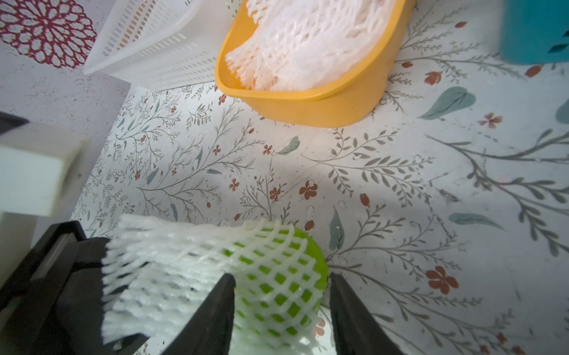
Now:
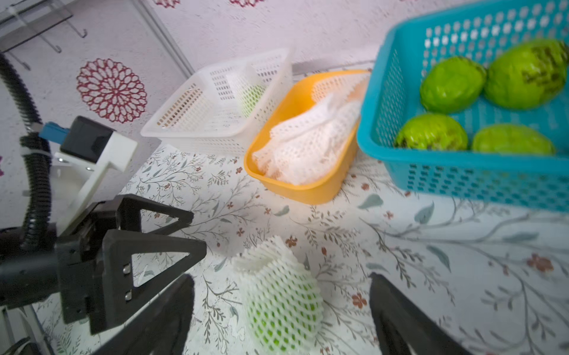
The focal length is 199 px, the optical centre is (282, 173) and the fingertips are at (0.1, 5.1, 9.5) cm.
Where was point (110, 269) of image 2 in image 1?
out of view
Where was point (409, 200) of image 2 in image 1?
[537, 83]
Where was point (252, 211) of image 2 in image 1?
[246, 153]
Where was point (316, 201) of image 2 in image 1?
[343, 120]
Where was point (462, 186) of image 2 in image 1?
out of view
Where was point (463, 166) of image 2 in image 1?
out of view
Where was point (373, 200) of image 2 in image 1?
[452, 100]
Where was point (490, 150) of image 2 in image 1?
out of view
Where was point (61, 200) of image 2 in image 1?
out of view
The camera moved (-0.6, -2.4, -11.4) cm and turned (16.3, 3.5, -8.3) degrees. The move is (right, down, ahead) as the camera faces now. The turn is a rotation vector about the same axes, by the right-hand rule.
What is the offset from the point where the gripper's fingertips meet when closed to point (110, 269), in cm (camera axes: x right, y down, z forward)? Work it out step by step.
In image 1: out of view, so can't triangulate
Depth by eye ≈ 14.2 cm
Right of the camera ≈ -12.3 cm
Down from the camera ≈ 6.4 cm
Offset = (right, down, depth) - fingertips = (-12.3, 6.4, 14.2) - (0.1, 5.1, 9.5) = (-12.4, 1.3, 4.7) cm
Between the fingers? no
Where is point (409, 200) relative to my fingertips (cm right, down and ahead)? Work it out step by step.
In image 1: (537, 83)
Lens distortion: small
Corrected for the turn = (537, 83) rotated by (-16.3, -3.5, 8.3) degrees = (500, 180)
Disparity in x = 500 - 409 = 91 px
Pixels from centre = 500 - 282 = 218 px
Depth = (focal length * move right - pixels from centre * move ahead) / disparity = (199 * (-0.6) - 218 * (-11.4)) / 91 = (-119.4 - (-2485.2)) / 91 = 2365.8 / 91 = 26.0 cm
Right of the camera ≈ 16.6 cm
Down from the camera ≈ 3.3 cm
Offset = (right, down, depth) - fingertips = (16.6, 3.3, 26.0) - (0.1, 5.1, 9.5) = (16.5, -1.8, 16.5) cm
Between the fingers? no
